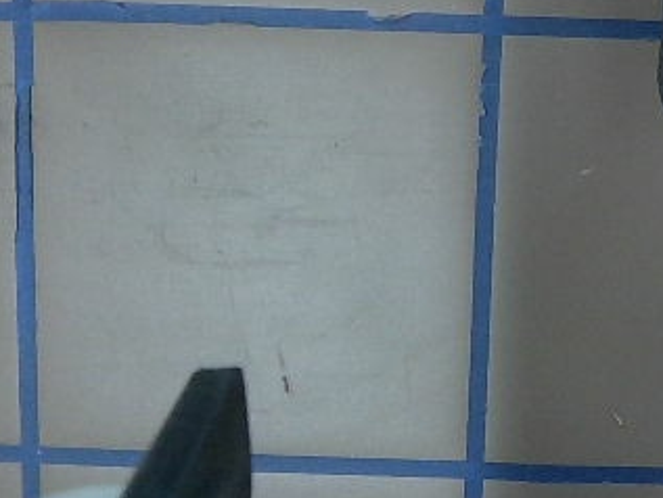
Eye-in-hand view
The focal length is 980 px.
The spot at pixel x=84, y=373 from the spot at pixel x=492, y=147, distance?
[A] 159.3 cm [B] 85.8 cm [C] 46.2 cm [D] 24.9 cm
D
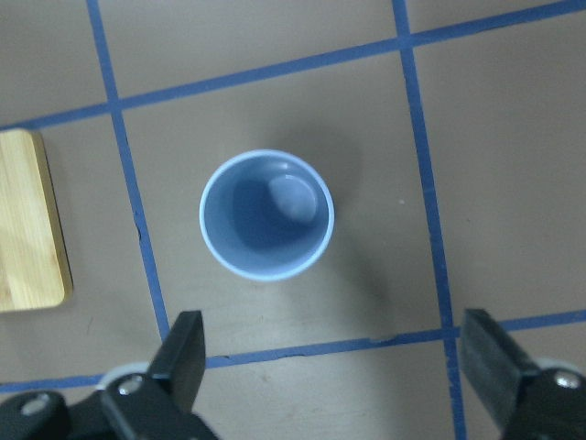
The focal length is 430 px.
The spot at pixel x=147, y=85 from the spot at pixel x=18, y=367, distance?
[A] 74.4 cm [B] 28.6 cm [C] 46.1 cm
B
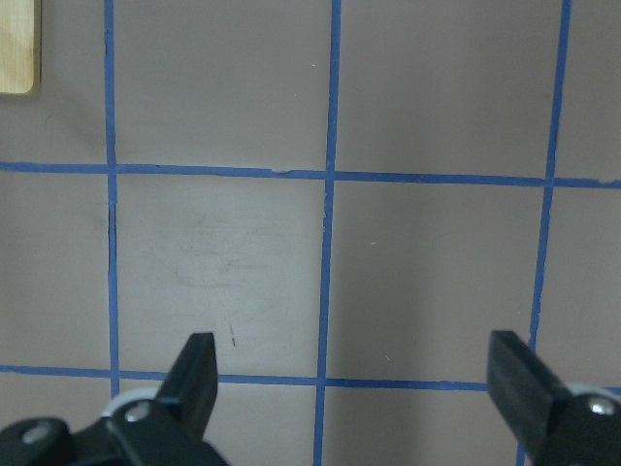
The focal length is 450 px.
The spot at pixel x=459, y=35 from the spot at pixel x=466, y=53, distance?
2.0 cm
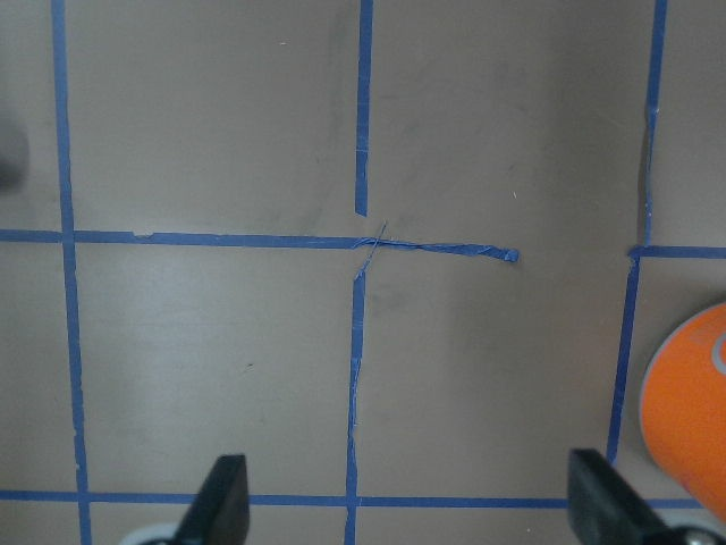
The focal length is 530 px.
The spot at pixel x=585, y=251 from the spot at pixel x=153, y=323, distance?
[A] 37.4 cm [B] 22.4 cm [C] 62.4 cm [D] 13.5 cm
A
